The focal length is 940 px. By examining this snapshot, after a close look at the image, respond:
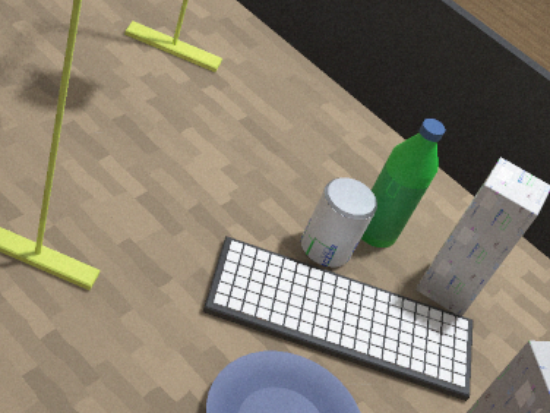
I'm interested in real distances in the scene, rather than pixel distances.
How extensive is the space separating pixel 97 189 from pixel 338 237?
1.101ft

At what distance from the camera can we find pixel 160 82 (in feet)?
4.834

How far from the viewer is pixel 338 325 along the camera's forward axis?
4.019 feet

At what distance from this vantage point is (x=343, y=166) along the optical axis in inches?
57.63

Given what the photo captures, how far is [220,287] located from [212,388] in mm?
155

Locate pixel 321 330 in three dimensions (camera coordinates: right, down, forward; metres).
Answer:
(0.059, 0.159, 1.212)

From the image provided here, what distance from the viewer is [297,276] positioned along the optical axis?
1262mm

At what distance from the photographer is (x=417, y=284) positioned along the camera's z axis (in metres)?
1.339

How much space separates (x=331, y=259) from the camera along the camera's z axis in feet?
4.253

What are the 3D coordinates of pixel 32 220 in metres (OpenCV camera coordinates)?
(-0.317, 0.018, 1.217)

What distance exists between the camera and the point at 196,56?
152.4 centimetres

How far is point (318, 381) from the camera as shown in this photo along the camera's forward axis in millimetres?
1160

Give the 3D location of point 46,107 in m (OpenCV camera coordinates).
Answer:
(-0.334, -0.144, 1.364)

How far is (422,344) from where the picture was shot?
49.00 inches
